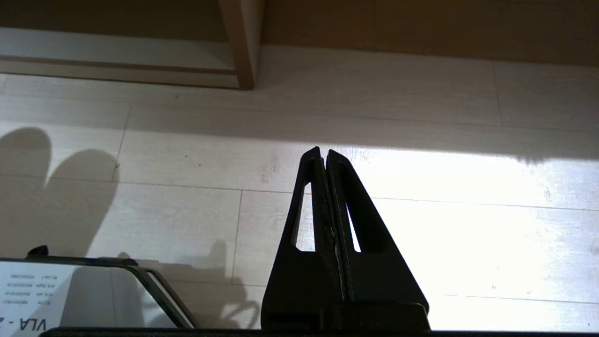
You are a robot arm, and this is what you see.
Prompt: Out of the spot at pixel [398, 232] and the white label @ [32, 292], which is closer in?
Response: The white label @ [32, 292]

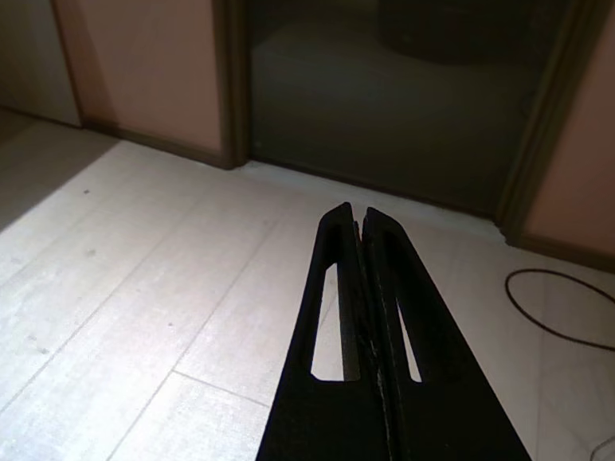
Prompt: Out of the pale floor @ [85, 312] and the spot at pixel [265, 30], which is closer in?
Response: The pale floor @ [85, 312]

